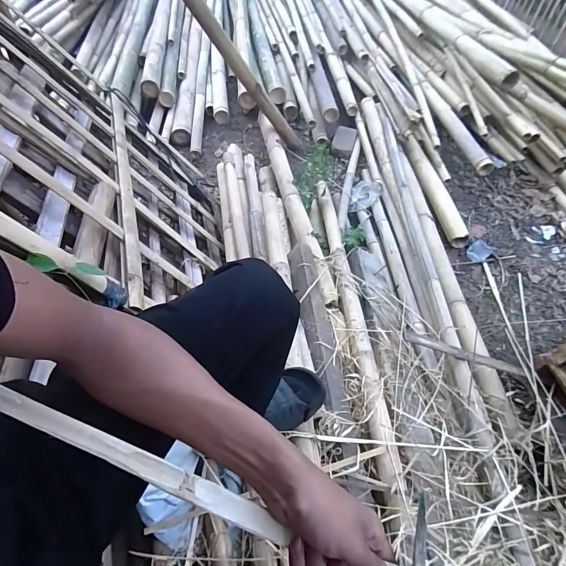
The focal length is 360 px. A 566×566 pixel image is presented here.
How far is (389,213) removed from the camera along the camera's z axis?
136.5 centimetres

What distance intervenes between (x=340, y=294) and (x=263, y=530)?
783mm

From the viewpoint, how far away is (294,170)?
64.89 inches

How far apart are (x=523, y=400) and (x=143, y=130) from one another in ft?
4.896

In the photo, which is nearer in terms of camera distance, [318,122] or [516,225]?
[516,225]

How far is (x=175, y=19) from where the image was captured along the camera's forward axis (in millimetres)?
2104

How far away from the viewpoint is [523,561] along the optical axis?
2.055ft

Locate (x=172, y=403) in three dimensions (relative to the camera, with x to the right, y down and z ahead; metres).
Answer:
(-0.098, 0.107, 0.316)

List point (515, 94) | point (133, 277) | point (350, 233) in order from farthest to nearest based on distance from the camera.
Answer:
point (515, 94) → point (350, 233) → point (133, 277)

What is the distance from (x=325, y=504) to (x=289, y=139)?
1.614 metres

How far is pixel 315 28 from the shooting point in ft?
7.418

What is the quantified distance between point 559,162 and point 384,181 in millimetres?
762

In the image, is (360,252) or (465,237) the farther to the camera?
(465,237)

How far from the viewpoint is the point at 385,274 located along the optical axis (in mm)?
1176

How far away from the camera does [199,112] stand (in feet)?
5.879

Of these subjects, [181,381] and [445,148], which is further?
[445,148]

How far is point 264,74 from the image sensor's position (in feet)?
5.839

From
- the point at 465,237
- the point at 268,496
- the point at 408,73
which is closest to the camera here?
the point at 268,496

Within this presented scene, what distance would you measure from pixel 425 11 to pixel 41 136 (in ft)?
7.994

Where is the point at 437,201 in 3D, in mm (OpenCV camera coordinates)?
(660, -348, 1517)

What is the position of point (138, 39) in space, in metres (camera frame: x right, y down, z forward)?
(-0.873, -1.476, 2.154)

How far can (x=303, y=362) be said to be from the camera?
819 mm

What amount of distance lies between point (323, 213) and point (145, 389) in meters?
1.146
